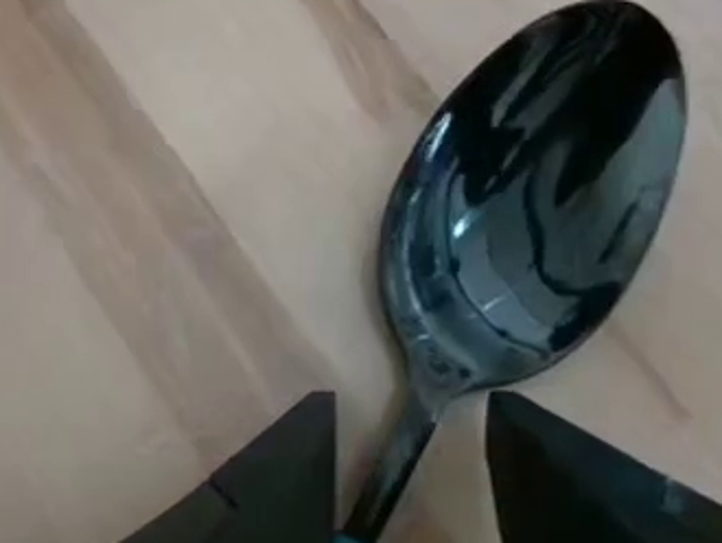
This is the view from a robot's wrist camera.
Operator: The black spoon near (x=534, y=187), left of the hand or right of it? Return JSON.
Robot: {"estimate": "right"}
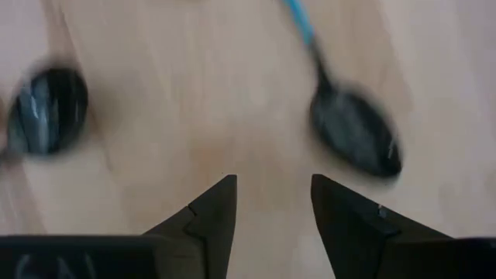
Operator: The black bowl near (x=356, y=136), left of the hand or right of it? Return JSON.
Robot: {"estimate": "right"}
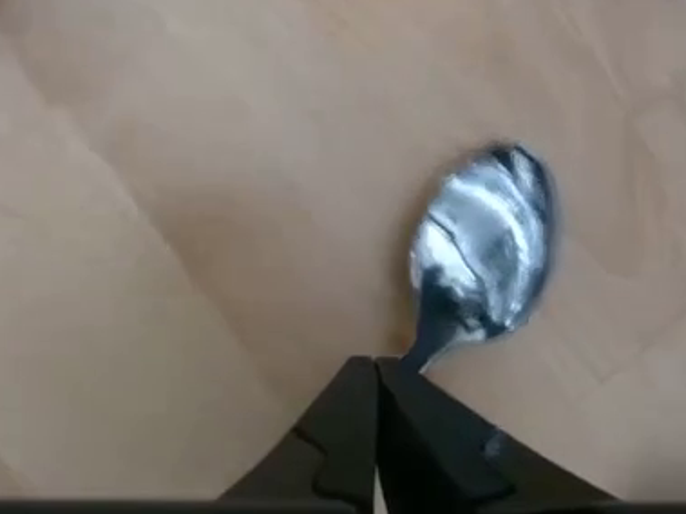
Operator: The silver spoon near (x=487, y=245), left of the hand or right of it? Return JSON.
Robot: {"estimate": "right"}
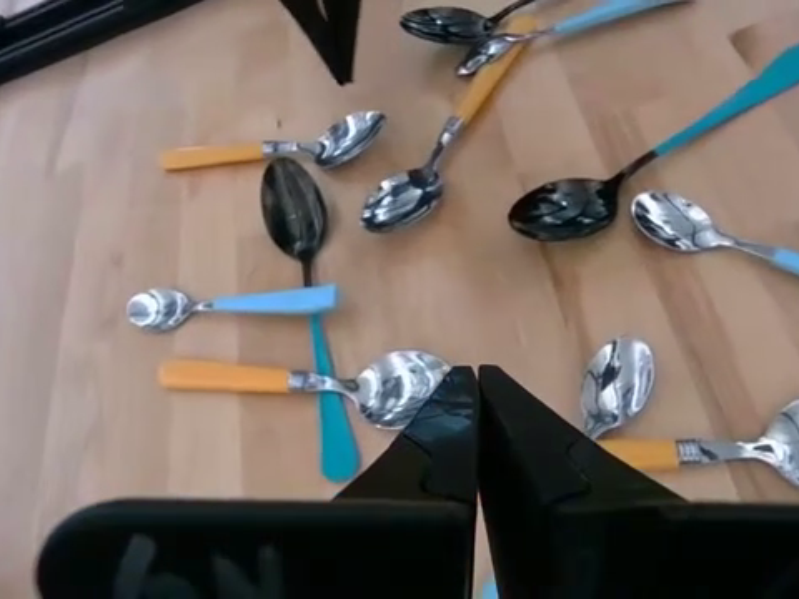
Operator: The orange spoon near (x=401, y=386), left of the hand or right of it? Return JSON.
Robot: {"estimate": "left"}
